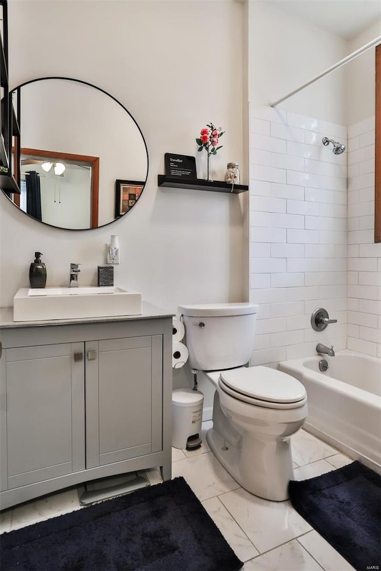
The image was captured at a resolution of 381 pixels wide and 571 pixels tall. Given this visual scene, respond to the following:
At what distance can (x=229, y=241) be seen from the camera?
227 cm

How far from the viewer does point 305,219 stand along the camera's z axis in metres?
2.45

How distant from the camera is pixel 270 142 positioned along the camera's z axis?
7.49ft

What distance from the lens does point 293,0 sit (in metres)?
2.22

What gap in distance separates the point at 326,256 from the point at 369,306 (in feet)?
1.66

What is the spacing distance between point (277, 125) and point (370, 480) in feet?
7.38

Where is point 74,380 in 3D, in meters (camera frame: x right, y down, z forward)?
(-0.51, 0.42, 1.42)

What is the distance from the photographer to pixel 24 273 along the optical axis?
5.71ft

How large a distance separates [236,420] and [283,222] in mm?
1445

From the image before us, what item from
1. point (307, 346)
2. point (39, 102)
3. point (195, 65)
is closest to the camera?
point (39, 102)

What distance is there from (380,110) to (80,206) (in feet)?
6.81

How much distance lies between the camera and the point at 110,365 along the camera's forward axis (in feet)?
4.85

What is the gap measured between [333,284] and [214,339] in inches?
50.9

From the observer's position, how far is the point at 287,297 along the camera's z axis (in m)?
2.40

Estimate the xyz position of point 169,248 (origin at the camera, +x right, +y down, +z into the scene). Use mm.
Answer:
(-137, -241, 2082)

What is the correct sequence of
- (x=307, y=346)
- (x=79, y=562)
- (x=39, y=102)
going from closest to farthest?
(x=79, y=562)
(x=39, y=102)
(x=307, y=346)

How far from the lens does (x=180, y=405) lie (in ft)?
6.09

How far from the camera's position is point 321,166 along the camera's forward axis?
251 cm

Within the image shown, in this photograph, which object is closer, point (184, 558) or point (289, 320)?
point (184, 558)

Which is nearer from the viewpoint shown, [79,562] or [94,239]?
[79,562]

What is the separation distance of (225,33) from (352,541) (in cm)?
289

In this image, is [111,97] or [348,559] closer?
[348,559]

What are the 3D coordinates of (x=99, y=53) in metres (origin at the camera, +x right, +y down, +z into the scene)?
(-0.53, -1.34, 1.87)
